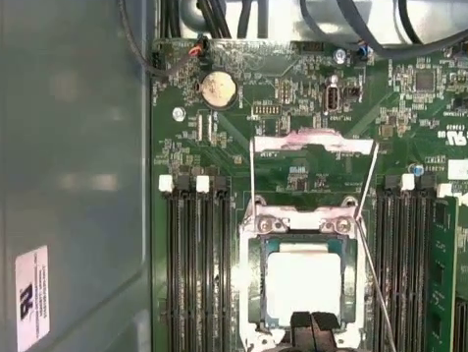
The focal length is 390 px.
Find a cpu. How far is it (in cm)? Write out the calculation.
Pixel: (302, 282)
Endpoints: (265, 290), (340, 287)
Size in pixels = √((340 − 265)² + (290 − 287)²) = 75 px
Physical size ≈ 4.5 cm
Depth = focal length × physical size / size in pixels = 390 × 4.5 / 75 = 23.4 cm
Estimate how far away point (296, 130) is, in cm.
23.2
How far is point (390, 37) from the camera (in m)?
0.245
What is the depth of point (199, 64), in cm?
23.0
